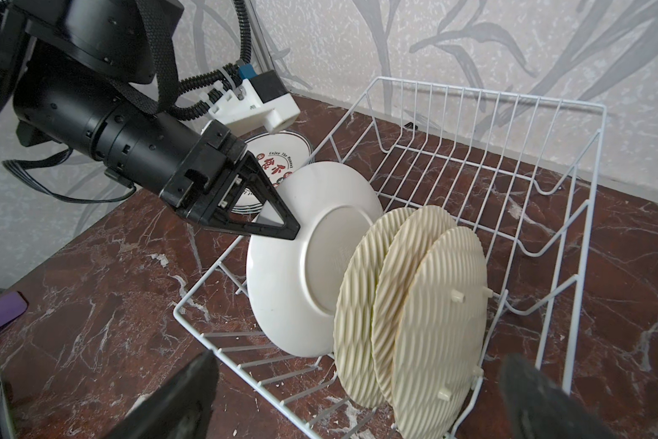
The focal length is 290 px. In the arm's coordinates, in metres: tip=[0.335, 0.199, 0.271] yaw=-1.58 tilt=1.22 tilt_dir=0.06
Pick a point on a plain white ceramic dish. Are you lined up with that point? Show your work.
Plain white ceramic dish: at (295, 271)
Where the gripper would land, going straight down: (394, 431)
Offset right in the image ≈ -0.082 m
Offset up in the image ≈ 0.111 m
Image right, in the arm's axes = (cos(yaw), sin(yaw)) = (cos(-1.58), sin(-1.58)) = (-0.009, -1.000)
Image up, in the arm's axes = (-sin(yaw), cos(yaw)) = (1.000, -0.009)
Move = offset right × image right + offset up × image up = -0.082 × (-0.009, -1.000) + 0.111 × (1.000, -0.009) = (0.112, 0.081) m
Target = tip + move = (0.335, 0.199) + (0.112, 0.081) = (0.447, 0.280) m
Distance to move = √(0.112² + 0.081²) = 0.138 m
Lined up (within 0.02 m)? 0.138 ≥ 0.02, so no
